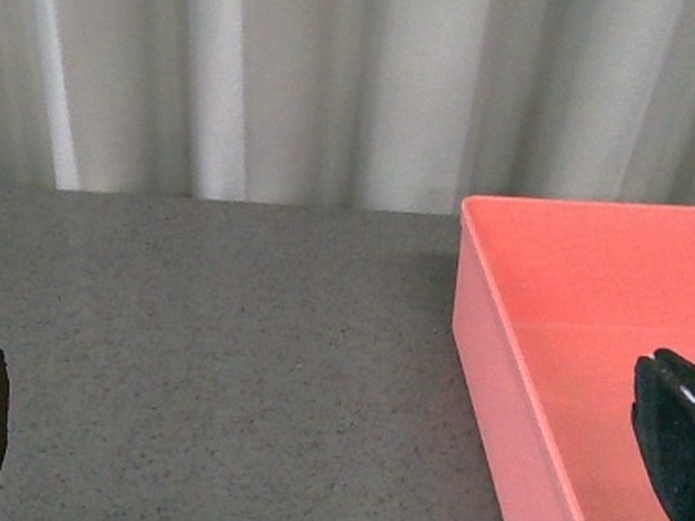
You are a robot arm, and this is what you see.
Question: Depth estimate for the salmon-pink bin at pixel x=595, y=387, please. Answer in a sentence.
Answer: In camera coordinates, the salmon-pink bin at pixel x=595, y=387 has a depth of 0.542 metres.

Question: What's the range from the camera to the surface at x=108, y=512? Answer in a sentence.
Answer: The camera is separated from the surface at x=108, y=512 by 0.417 metres.

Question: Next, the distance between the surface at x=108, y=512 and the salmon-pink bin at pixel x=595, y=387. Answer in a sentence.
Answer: distance from the surface at x=108, y=512 to the salmon-pink bin at pixel x=595, y=387 is roughly 0.328 metres

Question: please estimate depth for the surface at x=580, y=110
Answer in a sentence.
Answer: The surface at x=580, y=110 lies at roughly 0.683 metres from the camera.

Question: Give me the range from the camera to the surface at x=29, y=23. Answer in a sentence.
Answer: Relative to the camera, the surface at x=29, y=23 sits at a depth of 0.624 metres.

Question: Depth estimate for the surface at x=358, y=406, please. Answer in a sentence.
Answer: The distance between the lens and the surface at x=358, y=406 is 0.506 metres.

